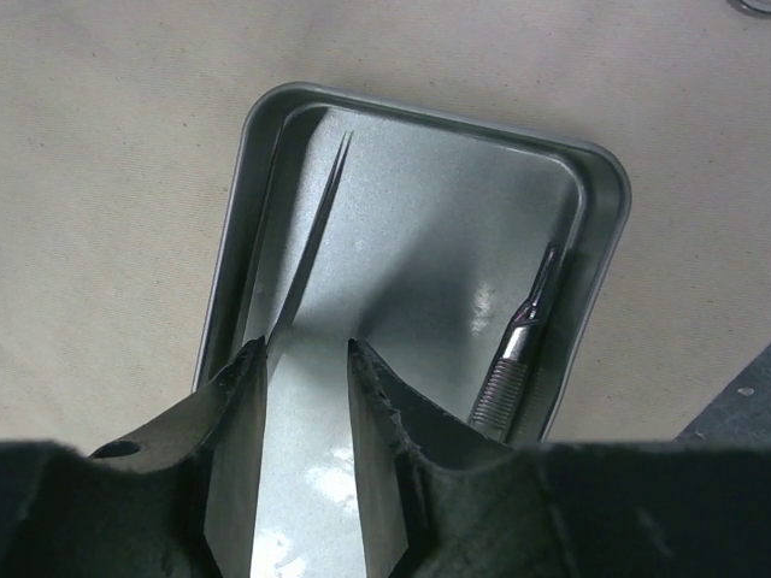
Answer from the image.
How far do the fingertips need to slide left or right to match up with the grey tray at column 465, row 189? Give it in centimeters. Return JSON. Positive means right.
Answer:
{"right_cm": 4.3}
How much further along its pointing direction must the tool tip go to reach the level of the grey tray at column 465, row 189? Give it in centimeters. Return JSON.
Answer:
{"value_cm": 2.9}
